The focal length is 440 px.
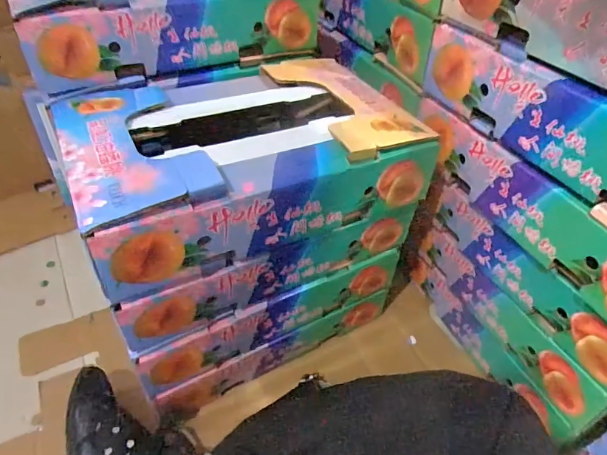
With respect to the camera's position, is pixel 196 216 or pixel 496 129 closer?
pixel 196 216

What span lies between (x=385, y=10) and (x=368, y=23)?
0.053 m

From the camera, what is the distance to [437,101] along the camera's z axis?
57.7 centimetres

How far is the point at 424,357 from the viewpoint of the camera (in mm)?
719

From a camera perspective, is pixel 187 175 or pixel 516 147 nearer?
pixel 187 175

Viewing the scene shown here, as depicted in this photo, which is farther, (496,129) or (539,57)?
(496,129)

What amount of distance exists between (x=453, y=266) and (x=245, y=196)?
1.335ft

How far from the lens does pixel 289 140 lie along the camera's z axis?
493mm

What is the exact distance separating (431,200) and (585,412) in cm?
33.7

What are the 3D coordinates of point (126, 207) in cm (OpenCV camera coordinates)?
(-15.3, -1.8, 37.9)

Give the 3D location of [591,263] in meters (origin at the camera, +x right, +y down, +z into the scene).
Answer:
(0.296, 0.037, 0.449)

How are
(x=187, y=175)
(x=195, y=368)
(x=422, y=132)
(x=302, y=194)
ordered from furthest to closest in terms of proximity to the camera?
(x=195, y=368), (x=422, y=132), (x=302, y=194), (x=187, y=175)

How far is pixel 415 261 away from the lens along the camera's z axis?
803 millimetres

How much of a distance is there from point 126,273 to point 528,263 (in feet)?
1.512

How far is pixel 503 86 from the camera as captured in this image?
1.569 ft

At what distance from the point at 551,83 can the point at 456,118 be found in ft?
0.441

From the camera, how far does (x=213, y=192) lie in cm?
40.8

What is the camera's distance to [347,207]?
0.509 metres

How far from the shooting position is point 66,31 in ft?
1.691

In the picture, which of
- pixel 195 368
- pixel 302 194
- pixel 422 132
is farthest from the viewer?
pixel 195 368

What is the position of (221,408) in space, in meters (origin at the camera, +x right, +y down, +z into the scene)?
(-0.121, 0.268, 0.646)

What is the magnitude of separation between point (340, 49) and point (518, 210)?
445mm

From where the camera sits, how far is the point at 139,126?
19.30 inches
